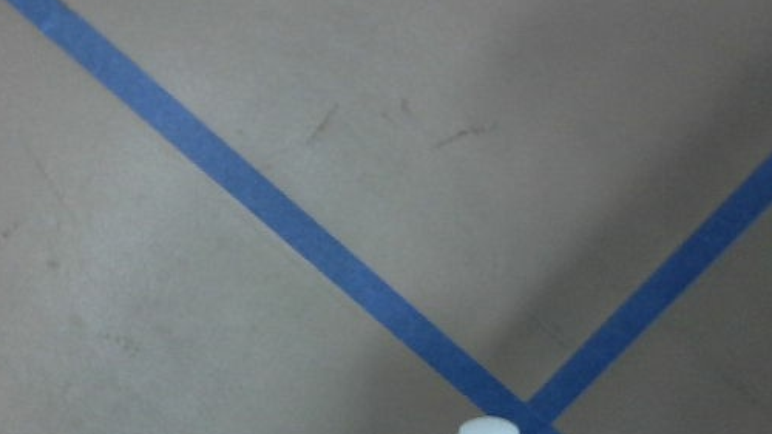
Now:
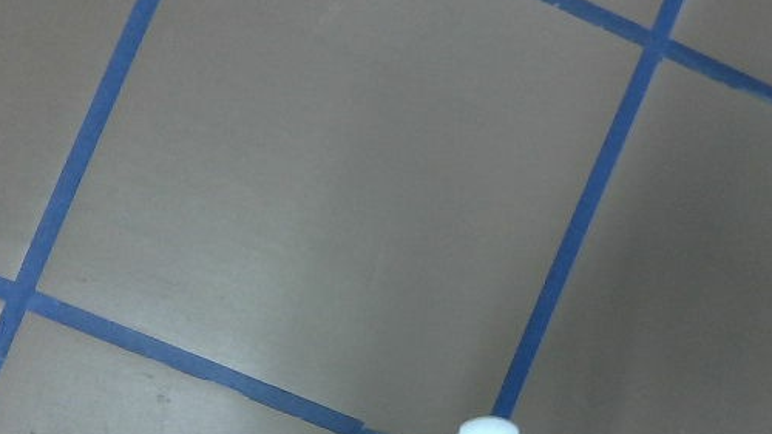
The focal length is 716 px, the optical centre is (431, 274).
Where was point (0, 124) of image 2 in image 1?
[601, 144]
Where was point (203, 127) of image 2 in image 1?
out of view
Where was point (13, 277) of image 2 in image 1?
[527, 397]
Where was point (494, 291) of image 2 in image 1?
out of view
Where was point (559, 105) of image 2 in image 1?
out of view
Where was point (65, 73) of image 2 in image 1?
[746, 90]
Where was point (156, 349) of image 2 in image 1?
out of view
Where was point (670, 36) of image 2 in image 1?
out of view
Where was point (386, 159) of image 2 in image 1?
out of view
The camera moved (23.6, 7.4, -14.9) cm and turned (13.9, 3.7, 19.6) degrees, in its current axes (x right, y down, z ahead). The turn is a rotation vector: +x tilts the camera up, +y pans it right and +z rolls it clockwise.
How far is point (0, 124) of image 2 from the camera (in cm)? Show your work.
Same point in image 1: (601, 144)
Lens distortion: small
Corrected for the turn = (601, 144) rotated by (-13.9, -3.7, -19.6) degrees = (528, 276)
Disparity in x = 528 − 0 = 528 px
Pixels from centre = 528 − 431 = 97 px
Depth = (focal length × move right − pixels from centre × move ahead) ÷ disparity = (716 × 23.6 − 97 × (-14.9)) ÷ 528 = (16897.6 − (-1445.3)) ÷ 528 = 18342.9 ÷ 528 = 34.7 cm
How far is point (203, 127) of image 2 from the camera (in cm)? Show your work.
Same point in image 1: out of view, so can't triangulate
Estimated depth ≈ 35.4 cm
